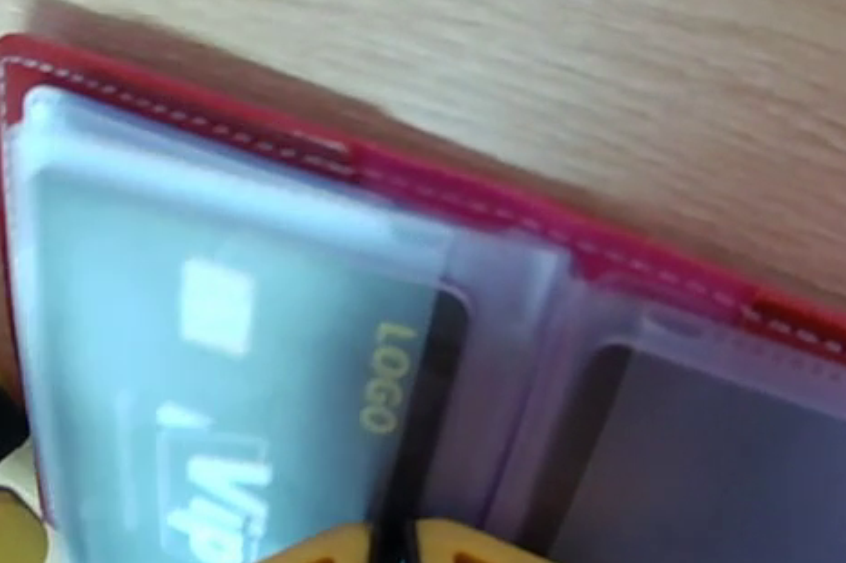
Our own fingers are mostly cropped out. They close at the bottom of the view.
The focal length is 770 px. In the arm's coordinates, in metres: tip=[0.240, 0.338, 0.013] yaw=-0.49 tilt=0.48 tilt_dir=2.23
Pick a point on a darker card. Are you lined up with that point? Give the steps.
Darker card: at (794, 473)
Going straight down, the gripper lands at: (426, 516)
Offset right in the image: about 0.046 m
Offset up in the image: about 0.019 m
Image right, in the arm's axes = (cos(yaw), sin(yaw)) = (cos(-0.49), sin(-0.49)) = (0.882, -0.471)
Image up, in the arm's axes = (-sin(yaw), cos(yaw)) = (0.471, 0.882)
Move = offset right * image right + offset up * image up = 0.046 * (0.882, -0.471) + 0.019 * (0.471, 0.882) = (0.050, -0.005) m
Goal = tip + move = (0.240, 0.338) + (0.050, -0.005) = (0.290, 0.333) m
Length of the move = sqrt(0.050^2 + (-0.005)^2) = 0.050 m
Lined up (within 0.02 m)? 0.050 >= 0.02, so no
